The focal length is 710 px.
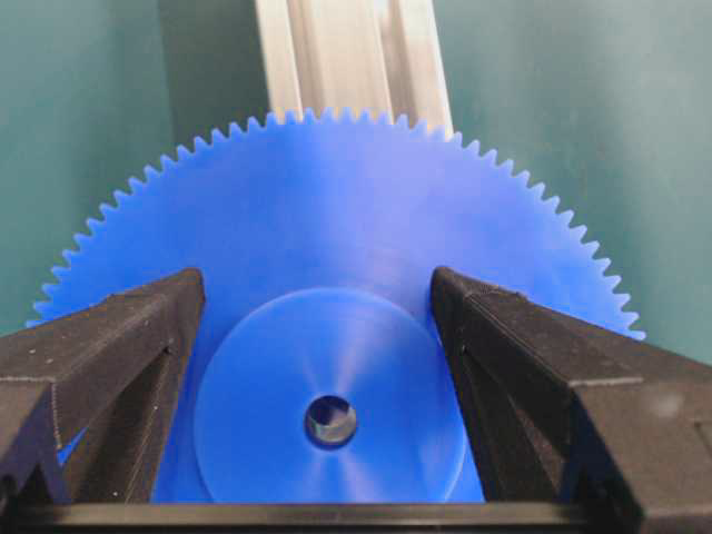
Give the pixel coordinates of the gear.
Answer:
(334, 199)

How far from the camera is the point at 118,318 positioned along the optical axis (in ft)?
0.356

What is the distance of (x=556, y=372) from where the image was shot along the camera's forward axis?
87 millimetres

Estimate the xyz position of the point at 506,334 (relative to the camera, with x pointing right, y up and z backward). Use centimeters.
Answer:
(2.4, -1.1, -10.5)

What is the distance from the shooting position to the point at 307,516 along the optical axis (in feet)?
0.227

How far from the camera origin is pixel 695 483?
67mm

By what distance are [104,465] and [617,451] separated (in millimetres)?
82

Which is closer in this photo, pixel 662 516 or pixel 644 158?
pixel 662 516

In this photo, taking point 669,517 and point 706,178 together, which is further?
point 706,178

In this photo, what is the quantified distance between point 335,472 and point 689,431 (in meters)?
0.085

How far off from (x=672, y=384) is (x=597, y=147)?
12.7 centimetres

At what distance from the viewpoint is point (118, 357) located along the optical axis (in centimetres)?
10.0

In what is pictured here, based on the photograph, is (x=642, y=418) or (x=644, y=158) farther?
(x=644, y=158)

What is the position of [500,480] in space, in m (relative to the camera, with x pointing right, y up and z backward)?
(0.027, -0.037, -0.120)

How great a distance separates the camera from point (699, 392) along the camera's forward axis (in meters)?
0.080

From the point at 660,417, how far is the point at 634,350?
0.019 metres

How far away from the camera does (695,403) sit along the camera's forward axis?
0.078 m

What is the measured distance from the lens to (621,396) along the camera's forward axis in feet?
0.262
